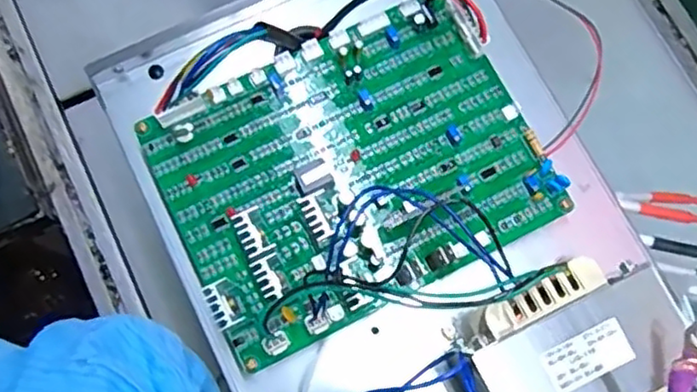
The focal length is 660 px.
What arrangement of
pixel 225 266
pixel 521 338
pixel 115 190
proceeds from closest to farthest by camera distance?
pixel 521 338 → pixel 225 266 → pixel 115 190

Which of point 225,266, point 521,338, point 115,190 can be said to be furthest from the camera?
point 115,190

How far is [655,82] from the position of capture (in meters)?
0.669

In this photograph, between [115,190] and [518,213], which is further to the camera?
[115,190]

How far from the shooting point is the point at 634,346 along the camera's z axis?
300mm

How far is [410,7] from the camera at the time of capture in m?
0.409

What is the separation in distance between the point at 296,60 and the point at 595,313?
221 mm

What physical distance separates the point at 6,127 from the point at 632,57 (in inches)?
24.90

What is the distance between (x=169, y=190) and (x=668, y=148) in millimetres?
492

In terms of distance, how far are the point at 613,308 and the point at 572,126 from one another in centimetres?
14.6

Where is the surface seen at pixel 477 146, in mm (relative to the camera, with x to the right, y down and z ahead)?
(77, -29, 391)

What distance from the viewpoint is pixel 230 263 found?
37.4cm

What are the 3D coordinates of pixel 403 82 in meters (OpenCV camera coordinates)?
(0.034, -0.069, 0.401)

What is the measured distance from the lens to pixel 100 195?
0.651 metres

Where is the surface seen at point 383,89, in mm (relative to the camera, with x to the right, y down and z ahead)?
(21, -64, 400)

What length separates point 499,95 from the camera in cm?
39.7

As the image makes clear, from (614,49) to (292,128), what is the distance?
0.434 meters

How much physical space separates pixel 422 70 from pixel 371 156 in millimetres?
64

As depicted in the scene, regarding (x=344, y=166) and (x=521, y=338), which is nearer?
(x=521, y=338)

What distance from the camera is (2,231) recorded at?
0.617 meters

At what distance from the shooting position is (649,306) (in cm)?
30.4

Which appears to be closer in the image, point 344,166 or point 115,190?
point 344,166

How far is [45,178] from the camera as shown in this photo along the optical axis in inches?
25.53
